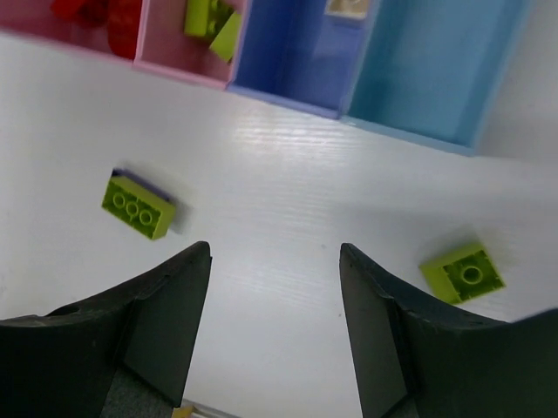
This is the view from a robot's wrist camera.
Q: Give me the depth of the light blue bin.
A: It's roughly 23.9 cm from the lens.
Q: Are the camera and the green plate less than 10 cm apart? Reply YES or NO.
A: I don't see a green plate.
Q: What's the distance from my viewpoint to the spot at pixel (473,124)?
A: I'd estimate 18.7 cm.
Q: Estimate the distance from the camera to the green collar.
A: No green collar in view, so I can't say.
